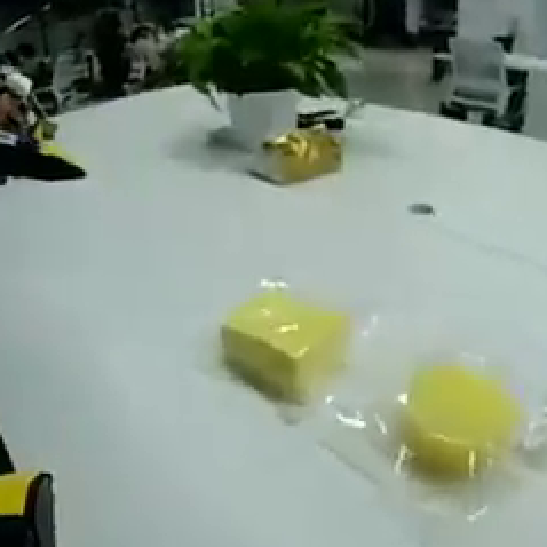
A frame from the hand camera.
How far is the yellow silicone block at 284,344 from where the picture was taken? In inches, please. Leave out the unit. 14.6
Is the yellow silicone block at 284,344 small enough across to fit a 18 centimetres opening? Yes.
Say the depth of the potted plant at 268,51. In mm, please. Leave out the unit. 846
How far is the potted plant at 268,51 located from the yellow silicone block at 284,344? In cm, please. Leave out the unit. 67.0
